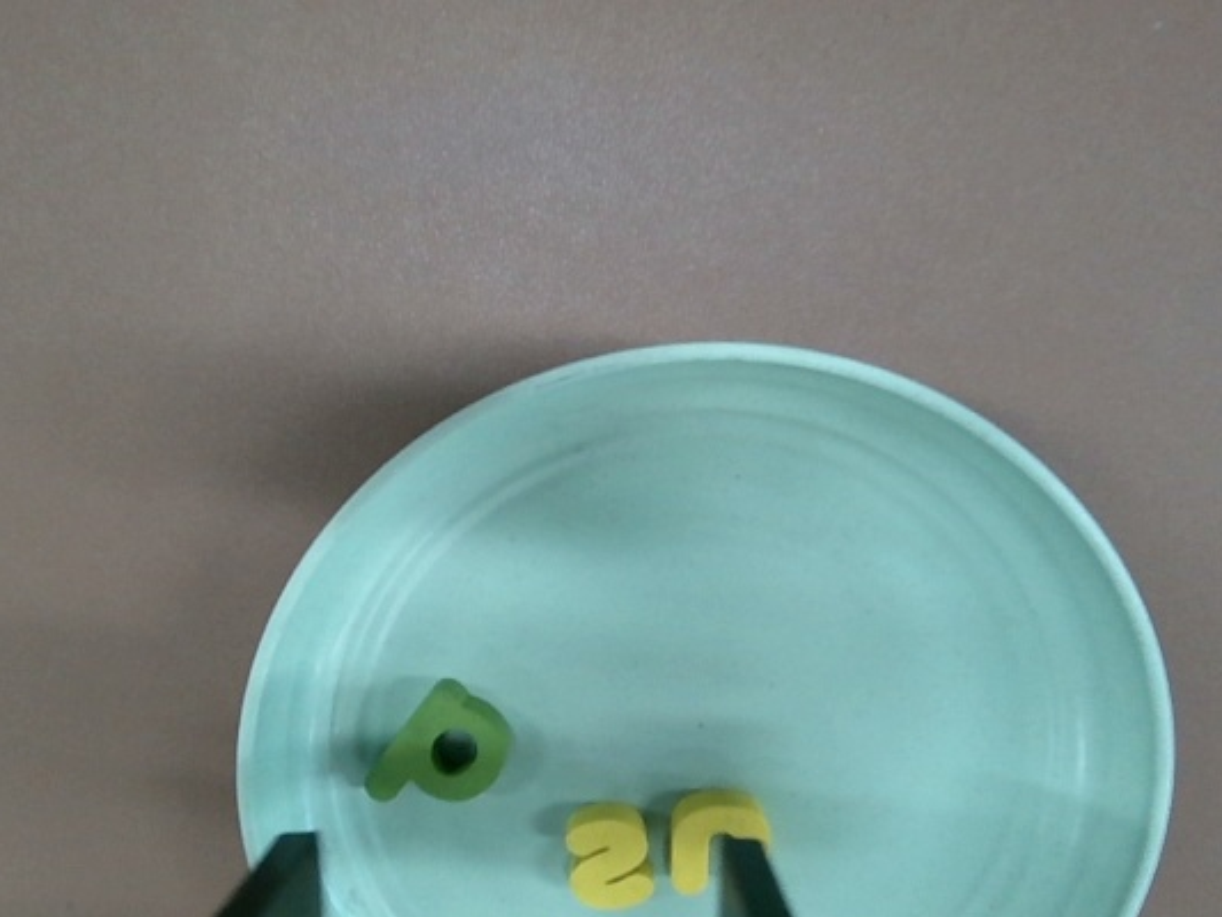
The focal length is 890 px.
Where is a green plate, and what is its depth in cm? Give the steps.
Position in the image: (766, 571)
Opposite edges: (244, 821), (1143, 608)
Span in pixels = √((1143 - 244)² + (821 - 608)²) = 924 px
Actual span ≈ 19.0 cm
Distance from the camera = focal length × actual span / span in pixels = 890 × 19.0 / 924 = 18.3 cm
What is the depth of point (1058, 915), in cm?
20.0
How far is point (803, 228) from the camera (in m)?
0.182
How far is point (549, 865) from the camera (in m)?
0.214
